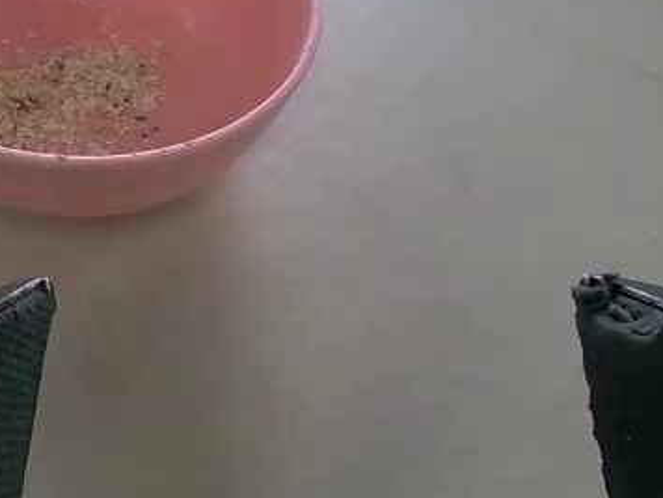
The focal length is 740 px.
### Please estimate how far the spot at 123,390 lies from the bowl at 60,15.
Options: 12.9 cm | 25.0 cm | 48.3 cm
12.9 cm

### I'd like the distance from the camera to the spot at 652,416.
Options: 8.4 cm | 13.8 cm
8.4 cm

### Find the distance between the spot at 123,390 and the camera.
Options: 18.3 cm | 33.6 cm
18.3 cm

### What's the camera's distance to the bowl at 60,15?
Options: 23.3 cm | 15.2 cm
23.3 cm

